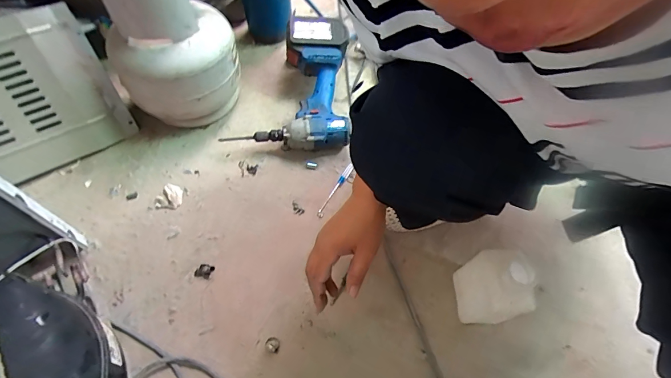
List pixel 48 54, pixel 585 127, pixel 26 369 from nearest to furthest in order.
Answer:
pixel 585 127 → pixel 26 369 → pixel 48 54

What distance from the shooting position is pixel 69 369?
1.121 feet

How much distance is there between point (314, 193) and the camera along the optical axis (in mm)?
649

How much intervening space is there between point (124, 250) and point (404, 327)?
460mm

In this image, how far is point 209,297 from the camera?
552mm

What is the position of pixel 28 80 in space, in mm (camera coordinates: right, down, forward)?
(-490, -174, 575)

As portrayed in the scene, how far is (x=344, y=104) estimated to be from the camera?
2.503ft

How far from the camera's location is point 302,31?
68.8 cm

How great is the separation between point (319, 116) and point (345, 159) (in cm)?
9.7

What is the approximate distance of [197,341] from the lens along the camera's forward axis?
0.519 m

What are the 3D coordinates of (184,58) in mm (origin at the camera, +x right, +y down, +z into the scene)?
(-246, -212, 585)

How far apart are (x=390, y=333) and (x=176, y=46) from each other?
560 mm

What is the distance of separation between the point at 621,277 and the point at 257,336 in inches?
23.07

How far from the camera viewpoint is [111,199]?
621mm

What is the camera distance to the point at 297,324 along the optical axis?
0.543 meters

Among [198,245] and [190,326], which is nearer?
[190,326]

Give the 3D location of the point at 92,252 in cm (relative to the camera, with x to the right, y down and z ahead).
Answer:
(-38.2, 10.0, 56.5)

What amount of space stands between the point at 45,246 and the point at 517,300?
59.8cm

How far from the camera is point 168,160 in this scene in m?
0.660

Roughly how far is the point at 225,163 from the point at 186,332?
11.51 inches

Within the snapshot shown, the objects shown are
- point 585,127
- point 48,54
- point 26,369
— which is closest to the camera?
point 585,127

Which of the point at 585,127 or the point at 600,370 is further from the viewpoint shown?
the point at 600,370

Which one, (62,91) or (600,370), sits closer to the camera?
(600,370)
